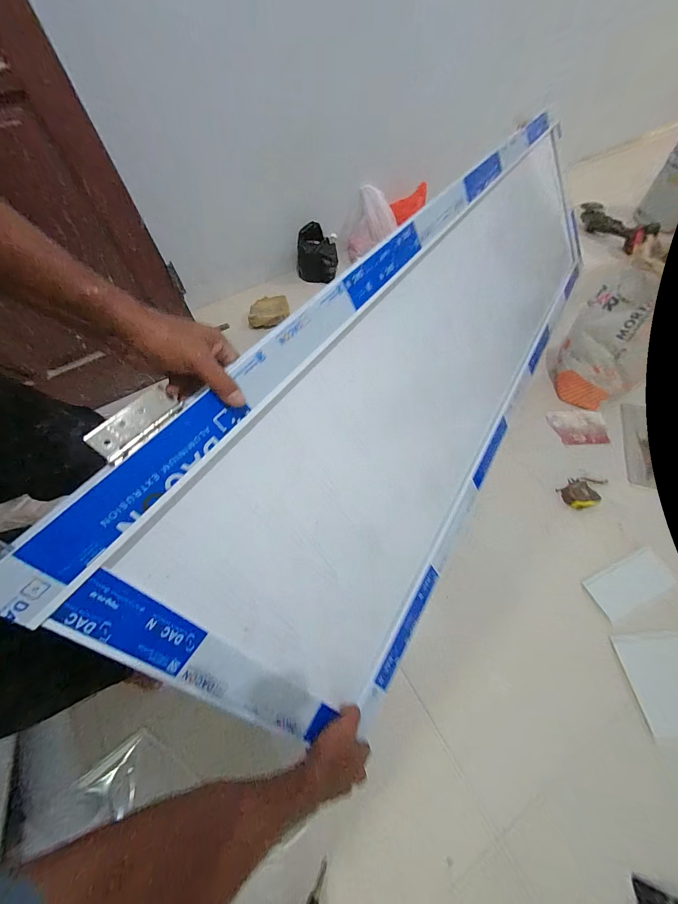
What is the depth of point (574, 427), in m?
0.968
